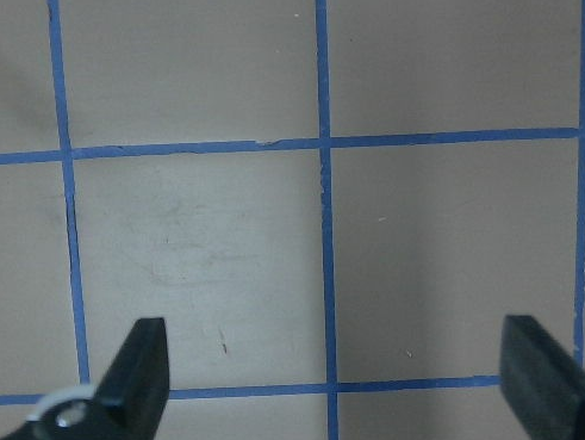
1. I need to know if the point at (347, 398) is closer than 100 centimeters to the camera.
Yep.
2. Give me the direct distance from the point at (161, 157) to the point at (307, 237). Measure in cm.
Approximately 15.6 centimeters.
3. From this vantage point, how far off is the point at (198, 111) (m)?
Approximately 0.511 meters.
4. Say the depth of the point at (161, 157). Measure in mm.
Approximately 518 millimeters.
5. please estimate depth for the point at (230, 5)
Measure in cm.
Approximately 49.5 centimeters.
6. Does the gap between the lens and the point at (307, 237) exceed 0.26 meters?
Yep.
